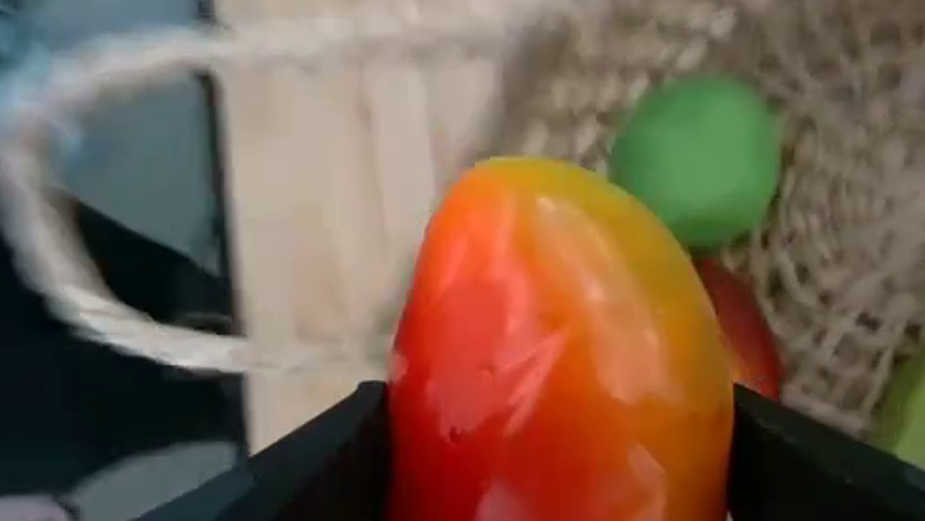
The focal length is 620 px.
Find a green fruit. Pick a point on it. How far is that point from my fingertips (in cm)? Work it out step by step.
Where the fingertips would meet: at (560, 404), depth ~ 10.9 cm
Green fruit: at (698, 141), depth ~ 26.7 cm
Ahead = object depth - fingertip depth = 26.7 - 10.9 = 15.8 cm
Right of the fingertips ~ 7.5 cm
Down from the fingertips ~ -8.7 cm
Distance = sqrt(ahead**2 + right**2 + down**2) = sqrt(15.8**2 + 7.5**2 + (-8.7)**2) = 19.5 cm
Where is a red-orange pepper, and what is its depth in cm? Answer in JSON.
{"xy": [563, 398], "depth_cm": 8.4}
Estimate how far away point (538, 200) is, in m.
0.09
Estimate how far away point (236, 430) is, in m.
0.47
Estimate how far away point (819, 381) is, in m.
0.31
